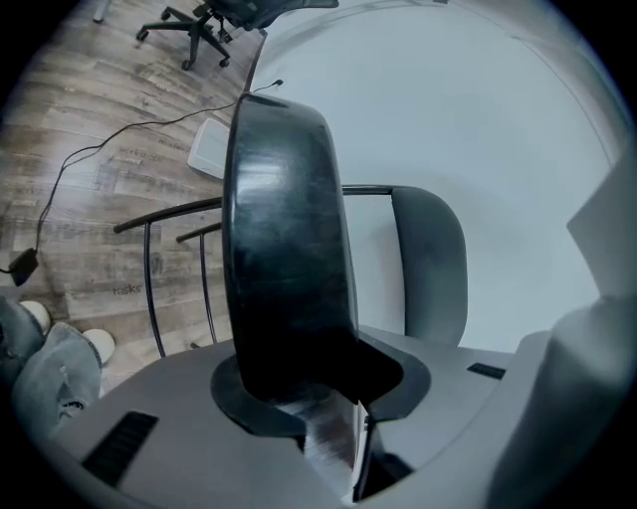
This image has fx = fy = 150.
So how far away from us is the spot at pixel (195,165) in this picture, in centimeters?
48.6 centimeters.
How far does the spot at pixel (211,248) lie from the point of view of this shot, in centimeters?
62.1 centimeters.
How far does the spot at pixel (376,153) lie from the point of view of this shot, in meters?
0.419 meters.
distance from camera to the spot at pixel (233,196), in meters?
0.062 meters.
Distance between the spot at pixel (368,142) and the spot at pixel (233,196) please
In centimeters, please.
54.1 centimeters.
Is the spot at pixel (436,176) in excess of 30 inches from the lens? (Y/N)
N.
